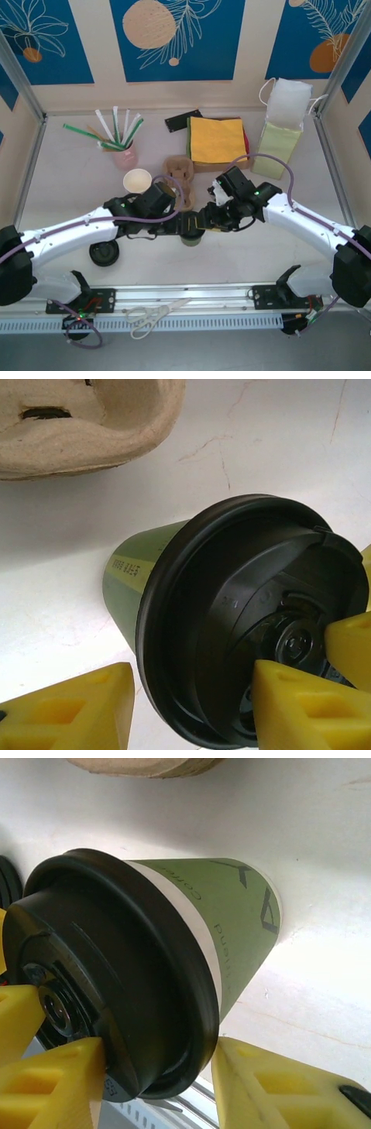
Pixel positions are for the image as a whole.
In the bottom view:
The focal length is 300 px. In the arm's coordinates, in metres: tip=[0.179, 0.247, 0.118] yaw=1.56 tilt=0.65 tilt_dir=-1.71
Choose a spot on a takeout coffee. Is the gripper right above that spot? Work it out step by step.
Takeout coffee: pixel (234, 912)
Spot straight below the gripper: (159, 1052)
Offset right in the image: about 0.001 m
Offset up in the image: about 0.034 m
Image right, in the arm's axes = (cos(yaw), sin(yaw)) = (cos(1.56), sin(1.56)) = (0.011, 1.000)
Image up, in the arm's axes = (-sin(yaw), cos(yaw)) = (-1.000, 0.011)
Move = offset right * image right + offset up * image up = 0.001 * (0.011, 1.000) + 0.034 * (-1.000, 0.011) = (-0.034, 0.001) m
Goal = tip + move = (0.179, 0.247) + (-0.034, 0.001) = (0.145, 0.248) m
Length of the move = sqrt((-0.034)^2 + 0.001^2) = 0.034 m
Lined up (within 0.02 m)? 0.034 >= 0.02, so no
